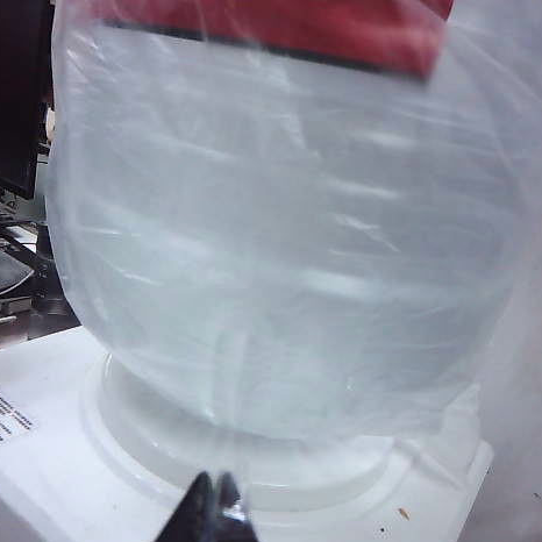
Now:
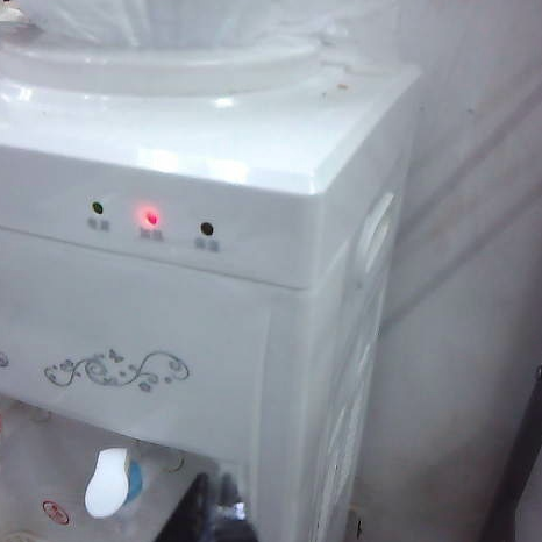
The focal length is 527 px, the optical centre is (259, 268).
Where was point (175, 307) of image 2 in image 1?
out of view
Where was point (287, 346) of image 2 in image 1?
out of view
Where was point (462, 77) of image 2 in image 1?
[534, 462]
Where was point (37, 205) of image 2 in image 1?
out of view
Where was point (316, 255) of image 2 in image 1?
out of view
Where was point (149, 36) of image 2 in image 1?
[231, 434]
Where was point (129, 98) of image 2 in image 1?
hidden
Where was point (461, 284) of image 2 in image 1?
out of view
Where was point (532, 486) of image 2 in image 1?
out of view
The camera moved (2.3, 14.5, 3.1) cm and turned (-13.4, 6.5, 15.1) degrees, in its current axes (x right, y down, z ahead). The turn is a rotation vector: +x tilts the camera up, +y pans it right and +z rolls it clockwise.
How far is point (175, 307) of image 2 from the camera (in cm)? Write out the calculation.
In image 1: out of view, so can't triangulate
Depth ~ 22.1 cm
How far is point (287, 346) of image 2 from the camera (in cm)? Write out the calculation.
In image 1: out of view, so can't triangulate
Depth ~ 21.3 cm
